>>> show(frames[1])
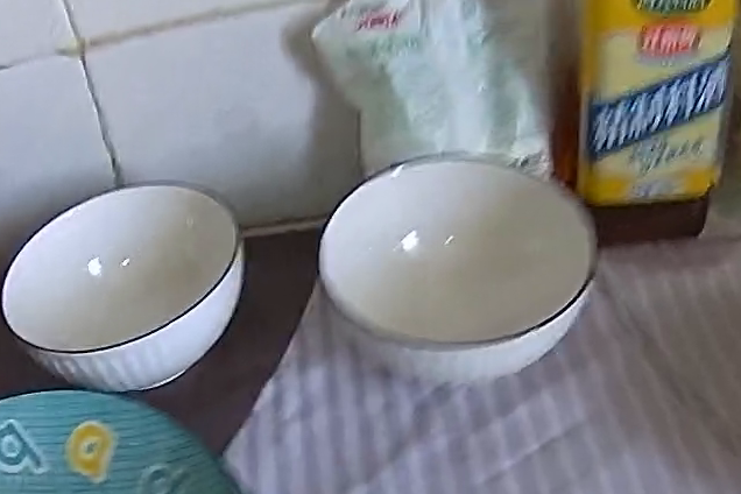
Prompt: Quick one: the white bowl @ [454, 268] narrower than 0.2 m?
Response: yes

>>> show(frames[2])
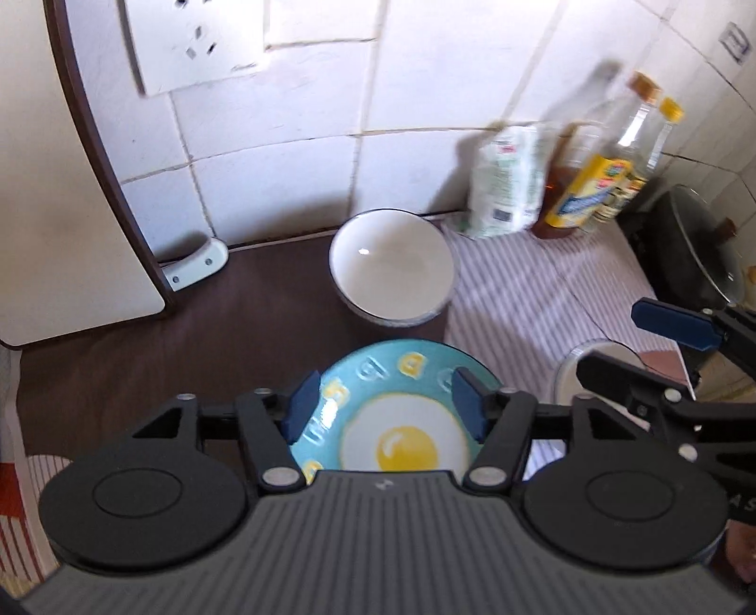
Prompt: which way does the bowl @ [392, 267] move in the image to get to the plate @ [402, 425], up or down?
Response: down

